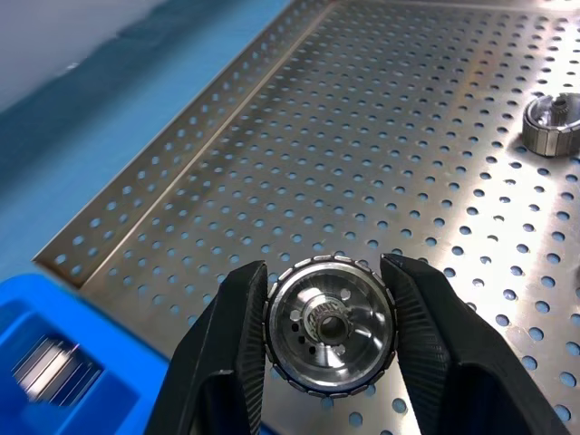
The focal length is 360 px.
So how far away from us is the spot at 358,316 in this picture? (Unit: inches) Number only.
3.6
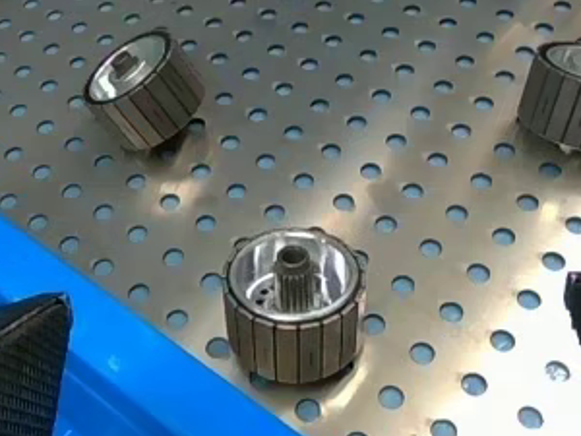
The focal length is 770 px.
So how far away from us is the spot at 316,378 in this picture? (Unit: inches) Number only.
7.9
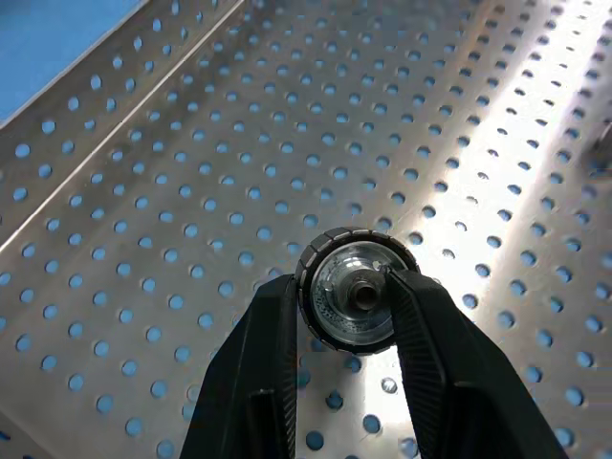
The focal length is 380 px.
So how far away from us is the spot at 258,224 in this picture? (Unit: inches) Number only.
6.9
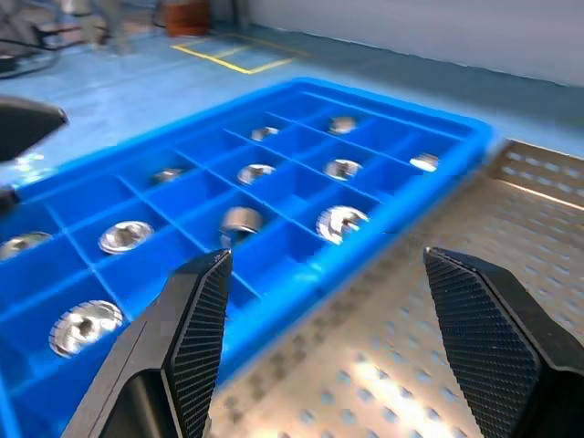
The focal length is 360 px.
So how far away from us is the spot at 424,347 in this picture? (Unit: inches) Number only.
8.9
